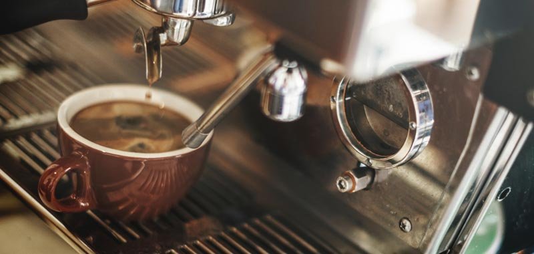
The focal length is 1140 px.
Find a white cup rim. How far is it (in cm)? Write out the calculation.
Pixel: (127, 95)
Opposite edges: (59, 107), (212, 132)
Size in the image = sqrt((212 - 59)^2 + (132 - 107)^2) = 155 px
Real size: about 10.4 cm
Depth = focal length * real size / size in the image = 1140 * 10.4 / 155 = 76.5 cm
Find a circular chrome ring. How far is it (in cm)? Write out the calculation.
Pixel: (413, 130)
Opposite edges: (337, 132), (433, 114)
Size in the image = sqrt((433 - 337)^2 + (132 - 114)^2) = 98 px
Real size: about 5.7 cm
Depth = focal length * real size / size in the image = 1140 * 5.7 / 98 = 66.3 cm
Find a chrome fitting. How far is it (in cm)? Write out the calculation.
Pixel: (285, 92)
Opposite edges: (278, 120), (293, 61)
Size in the image = sqrt((293 - 278)^2 + (120 - 61)^2) = 61 px
Real size: about 3.5 cm
Depth = focal length * real size / size in the image = 1140 * 3.5 / 61 = 65.4 cm
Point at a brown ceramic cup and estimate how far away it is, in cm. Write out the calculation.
Pixel: (119, 167)
Opposite edges: (41, 176), (207, 151)
Size in the image = sqrt((207 - 41)^2 + (176 - 151)^2) = 168 px
Real size: about 10.5 cm
Depth = focal length * real size / size in the image = 1140 * 10.5 / 168 = 71.2 cm
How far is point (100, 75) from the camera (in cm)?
87.0
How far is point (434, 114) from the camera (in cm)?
66.0
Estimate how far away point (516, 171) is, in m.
0.663
